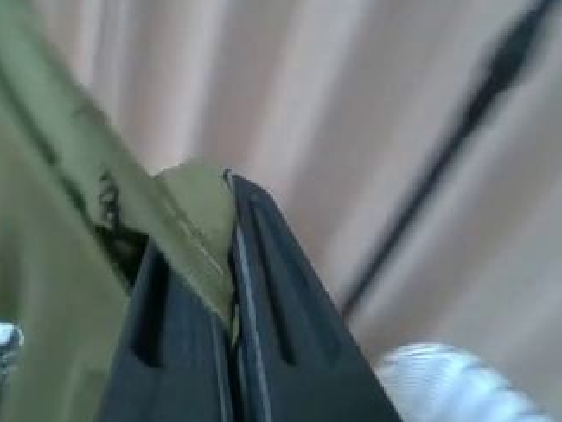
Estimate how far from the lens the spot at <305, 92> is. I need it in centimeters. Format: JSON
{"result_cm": 81.3}
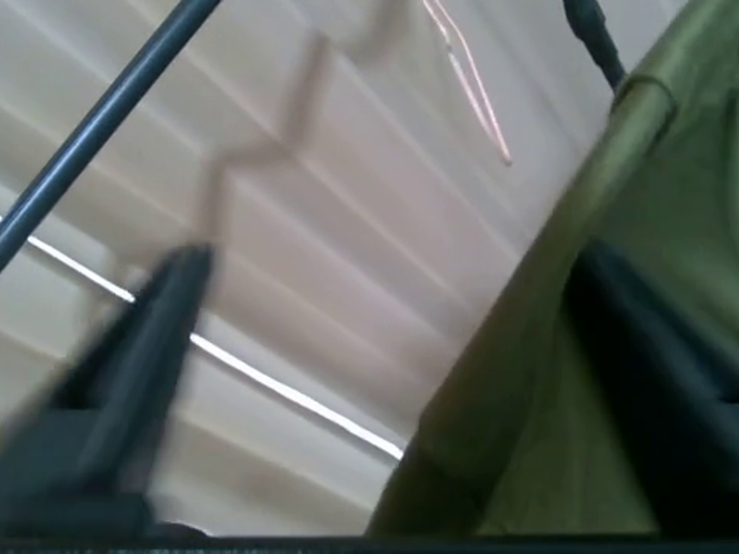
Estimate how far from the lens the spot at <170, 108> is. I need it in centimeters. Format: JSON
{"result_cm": 54.3}
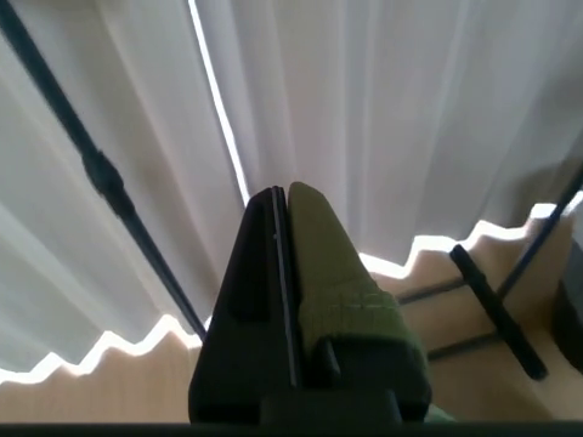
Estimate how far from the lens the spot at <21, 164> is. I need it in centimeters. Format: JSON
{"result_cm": 57.6}
